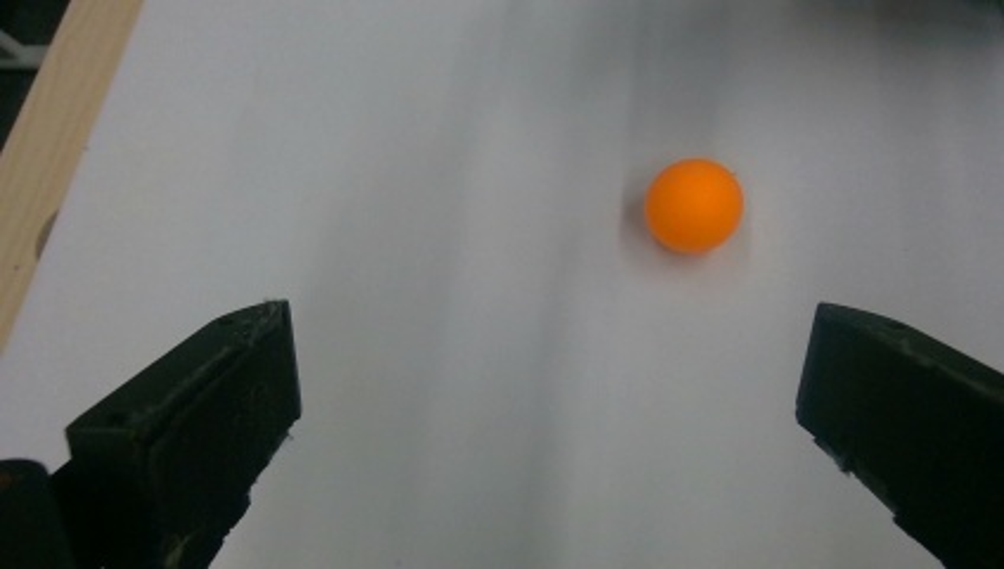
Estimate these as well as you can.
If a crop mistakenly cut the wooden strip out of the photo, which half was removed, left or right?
left
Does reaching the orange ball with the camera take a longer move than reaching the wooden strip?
no
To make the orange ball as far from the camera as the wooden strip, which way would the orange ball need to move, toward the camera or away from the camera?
away from the camera
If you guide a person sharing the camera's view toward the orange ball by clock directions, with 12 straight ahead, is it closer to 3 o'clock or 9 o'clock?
3 o'clock
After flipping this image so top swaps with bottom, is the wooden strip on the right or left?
left
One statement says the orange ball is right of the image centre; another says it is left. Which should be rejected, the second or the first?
the second
